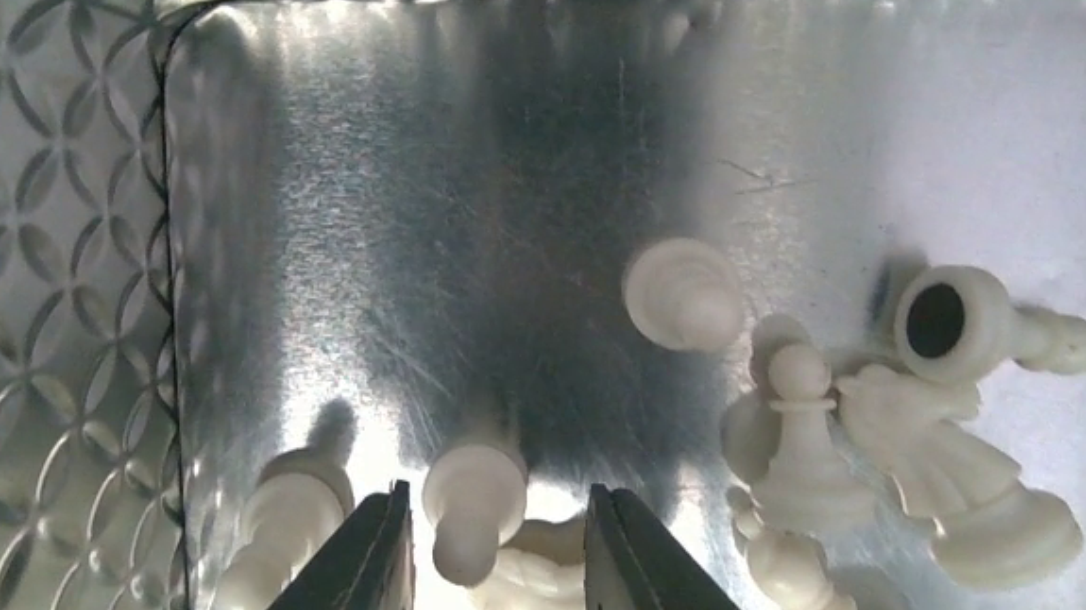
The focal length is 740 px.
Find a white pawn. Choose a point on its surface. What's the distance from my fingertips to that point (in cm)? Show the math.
Where the fingertips would meet: pixel (499, 529), depth ≈ 9.6 cm
White pawn: pixel (811, 491), depth ≈ 9.9 cm
Forward = object depth - fingertip depth = 9.9 - 9.6 = 0.3 cm
Right of the fingertips ≈ 4.2 cm
Down from the fingertips ≈ -0.4 cm
Total distance = √(forward² + right² + down²) = √(0.3² + 4.2² + (-0.4)²) = 4.2 cm
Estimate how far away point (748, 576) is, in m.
0.113
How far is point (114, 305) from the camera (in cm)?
10.1
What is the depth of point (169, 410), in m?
0.116
